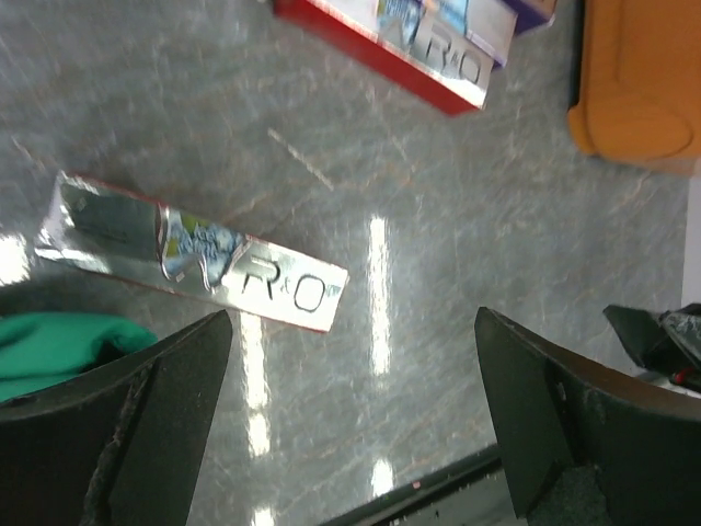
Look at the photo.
<question>How far does the point at (x=480, y=16) lie from the point of view of this shot?
[A] 77.9 centimeters
[B] 36.9 centimeters</question>
<answer>B</answer>
<question>Out of the point at (x=468, y=132) and the point at (x=456, y=18), which is closer in?
[A] the point at (x=468, y=132)
[B] the point at (x=456, y=18)</question>
<answer>B</answer>
<question>If I drew a straight line from the point at (x=70, y=285) to the point at (x=457, y=94), how long would it be?
[A] 32.3 centimeters
[B] 53.1 centimeters</question>
<answer>A</answer>
<question>Please tell me whether the point at (x=510, y=368) or the point at (x=457, y=94) is farther from the camera.
[A] the point at (x=457, y=94)
[B] the point at (x=510, y=368)</question>
<answer>A</answer>
